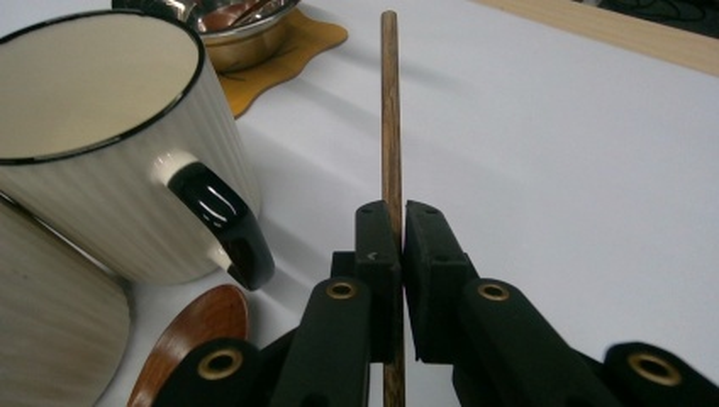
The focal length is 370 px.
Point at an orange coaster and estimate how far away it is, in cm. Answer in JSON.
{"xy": [312, 36], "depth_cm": 30.5}
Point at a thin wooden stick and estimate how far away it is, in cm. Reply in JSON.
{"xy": [390, 55], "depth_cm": 13.6}
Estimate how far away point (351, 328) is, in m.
0.06
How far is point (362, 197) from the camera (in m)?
0.21
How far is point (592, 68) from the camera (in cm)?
28.1
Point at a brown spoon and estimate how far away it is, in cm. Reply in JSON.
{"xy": [212, 317], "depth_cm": 16.3}
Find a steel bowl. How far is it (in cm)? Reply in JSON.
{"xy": [241, 44], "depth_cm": 24.9}
